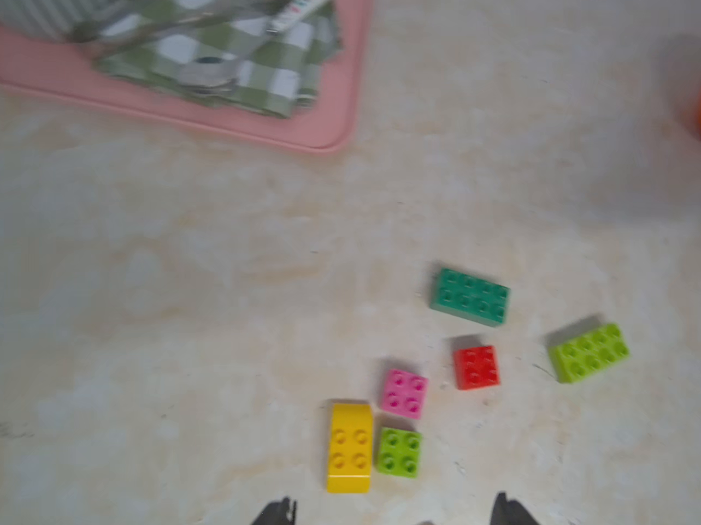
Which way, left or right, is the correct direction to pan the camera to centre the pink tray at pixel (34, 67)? left
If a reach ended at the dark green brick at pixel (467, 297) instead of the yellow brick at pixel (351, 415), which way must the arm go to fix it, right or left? left
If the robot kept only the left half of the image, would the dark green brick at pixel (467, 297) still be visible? no
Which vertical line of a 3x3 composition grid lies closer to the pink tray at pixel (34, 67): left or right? left
